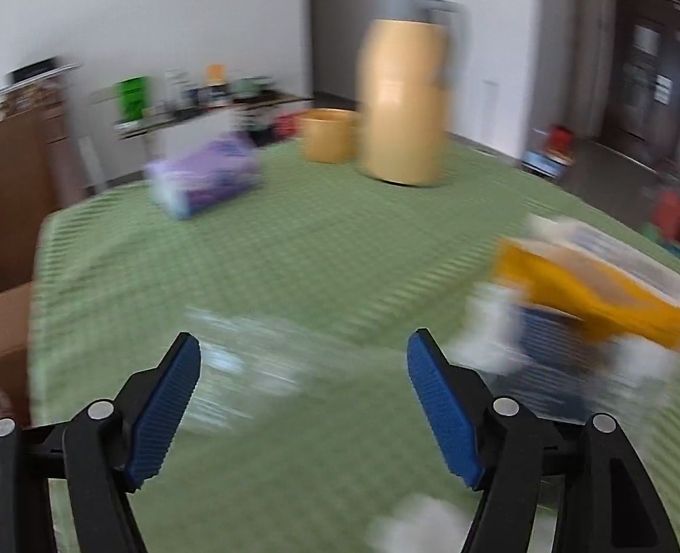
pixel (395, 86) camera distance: 47.5 centimeters.
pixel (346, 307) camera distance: 35.1 centimeters.
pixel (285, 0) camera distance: 214.0 centimeters.
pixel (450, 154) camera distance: 68.1 centimeters.
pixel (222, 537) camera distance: 18.2 centimeters.
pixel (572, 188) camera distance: 241.2 centimeters.
